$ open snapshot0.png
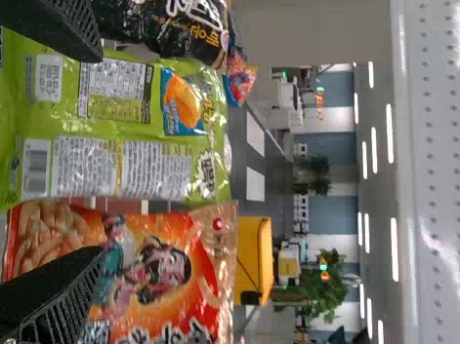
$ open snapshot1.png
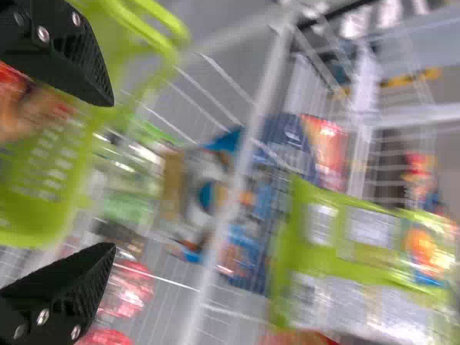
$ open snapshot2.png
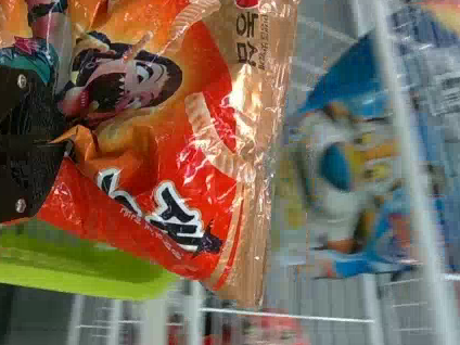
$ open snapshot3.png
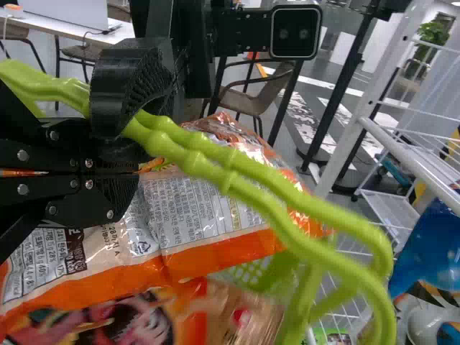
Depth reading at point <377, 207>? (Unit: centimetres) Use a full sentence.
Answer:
From the look of it, point <377, 207> is 191.1 cm from the camera.
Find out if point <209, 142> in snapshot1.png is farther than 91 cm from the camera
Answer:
nope
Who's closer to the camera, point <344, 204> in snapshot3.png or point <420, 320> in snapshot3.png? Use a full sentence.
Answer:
Of point <344, 204> in snapshot3.png and point <420, 320> in snapshot3.png, the lower depth value goes to point <420, 320> in snapshot3.png.
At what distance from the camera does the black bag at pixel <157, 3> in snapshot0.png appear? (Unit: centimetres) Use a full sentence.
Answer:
The estimated depth of the black bag at pixel <157, 3> in snapshot0.png from the camera is 37.7 cm.
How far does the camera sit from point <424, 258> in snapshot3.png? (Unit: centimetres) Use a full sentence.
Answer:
From the look of it, point <424, 258> in snapshot3.png is 35.5 cm from the camera.
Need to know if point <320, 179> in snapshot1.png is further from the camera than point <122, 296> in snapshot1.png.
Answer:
nope
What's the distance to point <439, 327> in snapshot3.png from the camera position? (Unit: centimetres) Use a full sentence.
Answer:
Along the camera's viewing axis, point <439, 327> in snapshot3.png is 31.3 cm out.
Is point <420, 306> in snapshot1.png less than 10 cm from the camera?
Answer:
nope
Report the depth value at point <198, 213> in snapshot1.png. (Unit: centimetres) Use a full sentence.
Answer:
Point <198, 213> in snapshot1.png is at a depth of 46.4 cm.
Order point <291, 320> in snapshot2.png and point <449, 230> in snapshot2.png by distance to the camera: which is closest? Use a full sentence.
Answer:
Looking at point <291, 320> in snapshot2.png and point <449, 230> in snapshot2.png, the camera sits closer to point <449, 230> in snapshot2.png.
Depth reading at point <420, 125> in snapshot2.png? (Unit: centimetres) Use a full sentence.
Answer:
Point <420, 125> in snapshot2.png appears at a camera distance of 41.0 cm.
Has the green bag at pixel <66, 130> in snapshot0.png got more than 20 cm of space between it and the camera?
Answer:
yep
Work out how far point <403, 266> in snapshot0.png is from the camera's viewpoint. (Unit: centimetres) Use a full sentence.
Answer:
Point <403, 266> in snapshot0.png appears at a camera distance of 36.5 cm.
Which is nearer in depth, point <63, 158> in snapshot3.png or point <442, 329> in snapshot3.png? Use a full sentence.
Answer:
Of point <63, 158> in snapshot3.png and point <442, 329> in snapshot3.png, the one in front from the camera's view is point <63, 158> in snapshot3.png.
